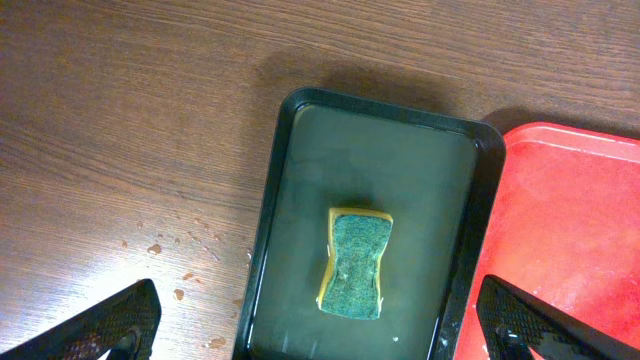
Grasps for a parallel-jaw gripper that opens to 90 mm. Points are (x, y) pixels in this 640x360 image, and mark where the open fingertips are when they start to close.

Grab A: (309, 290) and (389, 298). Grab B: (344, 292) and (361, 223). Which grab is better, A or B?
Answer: A

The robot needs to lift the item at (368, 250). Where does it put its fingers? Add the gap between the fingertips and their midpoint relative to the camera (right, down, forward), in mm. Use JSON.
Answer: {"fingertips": [[317, 254], [389, 262]], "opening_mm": 68, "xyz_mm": [30, 73, 306]}

